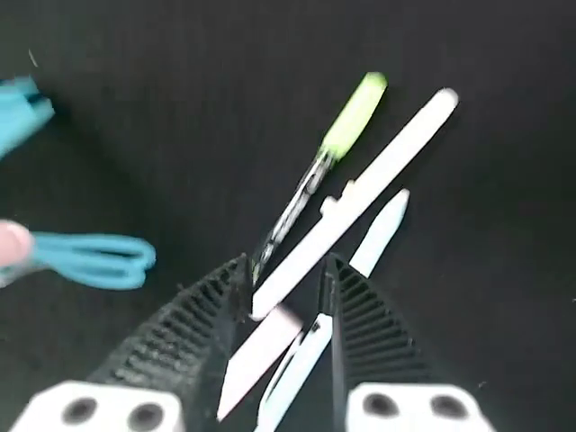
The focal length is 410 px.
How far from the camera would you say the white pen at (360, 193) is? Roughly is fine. About 205 mm.
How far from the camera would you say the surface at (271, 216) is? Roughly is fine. About 214 mm.
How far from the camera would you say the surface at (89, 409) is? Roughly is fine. About 74 mm.
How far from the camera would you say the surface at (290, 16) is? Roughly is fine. About 217 mm.
